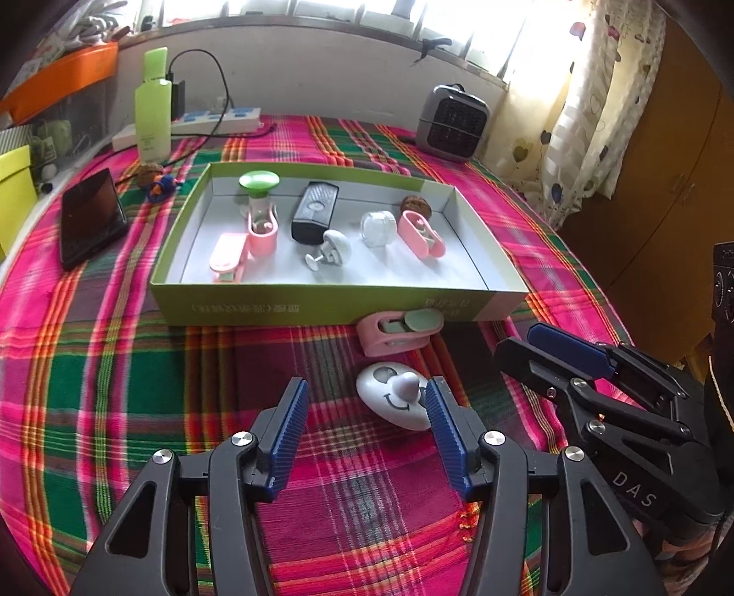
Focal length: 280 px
Would carrying the power strip to the green bottle move it farther from the camera or closer to the camera?
A) farther
B) closer
Answer: B
The pink clip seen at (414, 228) doesn't move. Which way, right or left, does the power strip need to travel in the image to reach it?
A) left
B) right
Answer: B
Moving the pink clip toward the green bottle: is that a move to the left or to the right in this view?
A) left
B) right
Answer: A
In the image, to move the pink clip to the power strip, is the direction down or up?
A) up
B) down
Answer: A
